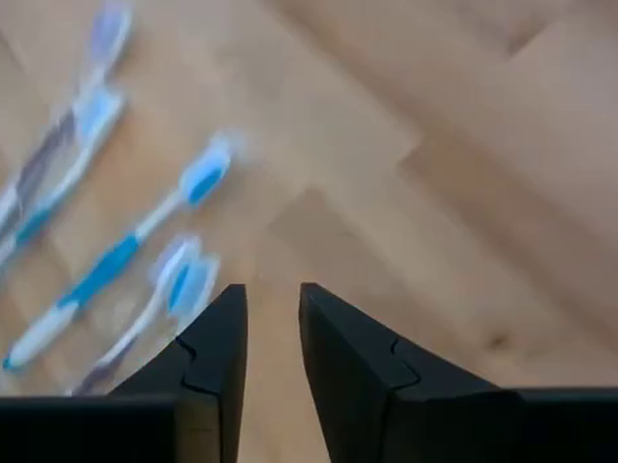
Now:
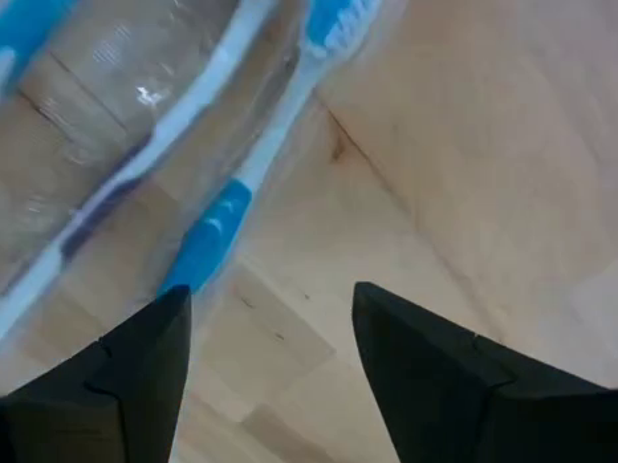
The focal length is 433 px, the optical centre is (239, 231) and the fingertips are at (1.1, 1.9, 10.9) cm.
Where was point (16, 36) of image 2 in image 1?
[80, 298]
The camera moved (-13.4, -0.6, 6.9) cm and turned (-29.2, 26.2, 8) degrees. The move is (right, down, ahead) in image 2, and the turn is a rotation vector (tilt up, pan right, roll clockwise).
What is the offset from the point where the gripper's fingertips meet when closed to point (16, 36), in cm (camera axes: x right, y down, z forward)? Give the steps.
In image 1: (80, 298)
Lens distortion: small
Without the rotation = (80, 298) rotated by (29.2, -26.2, -8) degrees = (-236, 99)
Disparity in x = -236 - 16 = -252 px
Pixels from centre = -236 - 239 = -475 px
Depth = (focal length * move right - pixels from centre * move ahead) / disparity = (433 * (-13.4) - (-475) * 6.9) / (-252) = (-5802.2 - (-3277.5)) / (-252) = -2524.7 / (-252) = 10.0 cm
Right of the camera = (x - centre x) * depth / focal length = (16 - 239) * 10.0 / 433 = -5.2 cm
Down from the camera = (y - centre y) * depth / focal length = (36 - 231) * 10.0 / 433 = -4.5 cm
Offset = (right, down, depth) - fingertips = (-5.2, -4.5, 10.0) - (1.1, 1.9, 10.9) = (-6.3, -6.4, -0.9) cm
Between the fingers? no
